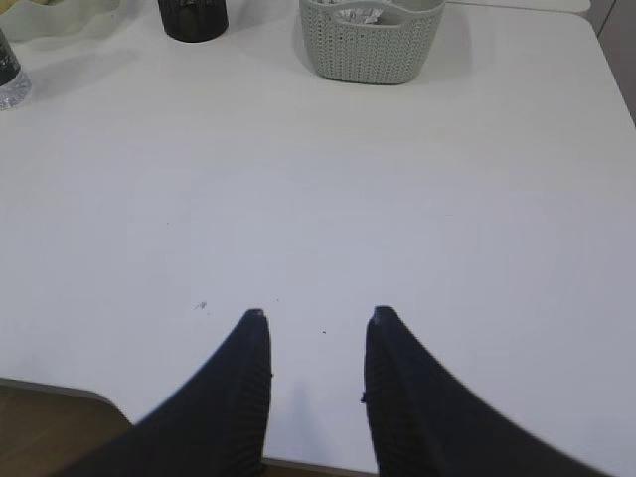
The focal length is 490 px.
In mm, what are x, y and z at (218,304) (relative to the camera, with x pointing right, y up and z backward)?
(-77, -65, -369)

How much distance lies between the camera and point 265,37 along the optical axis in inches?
23.76

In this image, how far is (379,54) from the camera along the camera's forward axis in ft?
1.656

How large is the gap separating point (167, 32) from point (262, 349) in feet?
1.933

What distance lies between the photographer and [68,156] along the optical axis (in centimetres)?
46.6

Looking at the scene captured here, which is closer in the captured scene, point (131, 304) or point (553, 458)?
point (553, 458)

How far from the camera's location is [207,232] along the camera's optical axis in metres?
0.412

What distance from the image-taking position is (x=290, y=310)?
36.7cm

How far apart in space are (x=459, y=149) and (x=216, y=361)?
43.1 centimetres

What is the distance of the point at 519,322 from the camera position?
0.363 m

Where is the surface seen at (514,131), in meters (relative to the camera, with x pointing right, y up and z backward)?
(0.198, 0.089, -0.498)

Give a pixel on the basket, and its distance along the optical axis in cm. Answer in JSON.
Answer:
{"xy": [373, 45], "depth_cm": 49.5}

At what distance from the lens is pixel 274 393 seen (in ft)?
1.076

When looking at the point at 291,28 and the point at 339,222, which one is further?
the point at 291,28

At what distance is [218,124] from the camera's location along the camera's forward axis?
500mm

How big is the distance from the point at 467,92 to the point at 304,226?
258mm

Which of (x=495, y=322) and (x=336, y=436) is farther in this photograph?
(x=495, y=322)

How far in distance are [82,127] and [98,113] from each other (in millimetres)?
24
